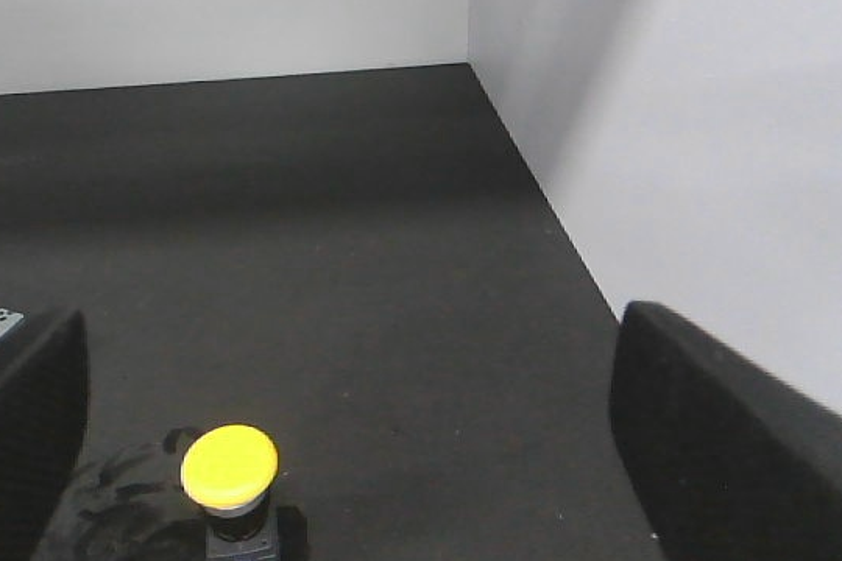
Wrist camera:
1. Please give the three-axis offset from the jaws to the yellow dome.
[A] left by 47 mm / down by 153 mm / forward by 147 mm
[B] right by 47 mm / down by 153 mm / forward by 147 mm
[C] left by 47 mm / up by 153 mm / forward by 147 mm
[D] right by 47 mm / up by 153 mm / forward by 147 mm
A
